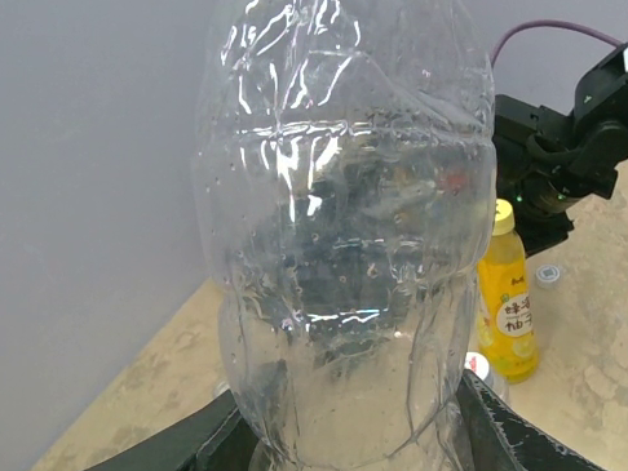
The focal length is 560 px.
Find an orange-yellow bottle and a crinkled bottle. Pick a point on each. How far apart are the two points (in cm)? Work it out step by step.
Orange-yellow bottle: pixel (504, 321), depth ≈ 54.5 cm
Crinkled bottle: pixel (345, 161), depth ≈ 8.7 cm
Offset across the image ≈ 12.6 cm
Depth offset = 54.5 − 8.7 = 45.8 cm
Total distance = √(offset across the image² + depth offset²) = √(12.6² + 45.8²) = 47.5 cm
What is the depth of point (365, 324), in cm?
9.4
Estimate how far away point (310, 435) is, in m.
0.10
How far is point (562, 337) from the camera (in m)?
0.65
